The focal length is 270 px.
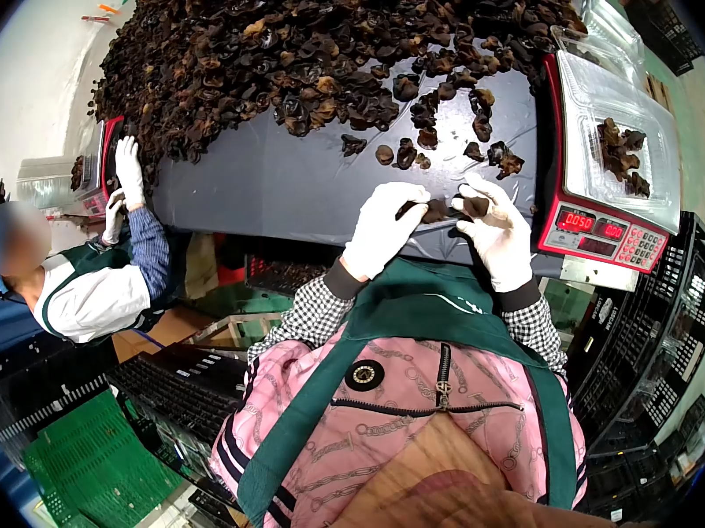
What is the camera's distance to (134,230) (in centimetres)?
49.5

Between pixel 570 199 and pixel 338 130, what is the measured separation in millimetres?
375

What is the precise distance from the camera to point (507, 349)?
0.229m

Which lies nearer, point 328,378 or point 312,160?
point 328,378

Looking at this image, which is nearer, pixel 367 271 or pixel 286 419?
pixel 286 419

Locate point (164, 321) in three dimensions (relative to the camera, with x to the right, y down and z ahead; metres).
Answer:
(-1.559, 0.491, 1.824)

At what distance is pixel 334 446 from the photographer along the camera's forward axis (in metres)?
0.157

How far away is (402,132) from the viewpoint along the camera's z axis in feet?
1.261

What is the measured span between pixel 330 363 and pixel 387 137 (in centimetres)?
33.8

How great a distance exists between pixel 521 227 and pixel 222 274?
1.090 metres

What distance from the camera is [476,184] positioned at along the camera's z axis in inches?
13.39

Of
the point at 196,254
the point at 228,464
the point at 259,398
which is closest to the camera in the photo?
the point at 228,464

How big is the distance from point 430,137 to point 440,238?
0.160 metres

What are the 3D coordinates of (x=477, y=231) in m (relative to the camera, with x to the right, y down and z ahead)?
(0.181, -0.047, 0.359)

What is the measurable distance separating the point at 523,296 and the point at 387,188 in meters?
0.248

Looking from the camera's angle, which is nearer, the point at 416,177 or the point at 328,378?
the point at 328,378

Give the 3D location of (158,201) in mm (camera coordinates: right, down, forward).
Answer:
(-508, -163, 560)

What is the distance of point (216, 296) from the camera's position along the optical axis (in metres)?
1.551

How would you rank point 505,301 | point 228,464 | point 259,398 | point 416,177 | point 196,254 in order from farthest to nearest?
point 196,254 → point 416,177 → point 505,301 → point 259,398 → point 228,464

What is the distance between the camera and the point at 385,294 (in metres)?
0.426

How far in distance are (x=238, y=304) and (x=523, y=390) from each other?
1.600m

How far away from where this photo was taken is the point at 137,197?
1.672 ft

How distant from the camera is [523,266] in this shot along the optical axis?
311 millimetres
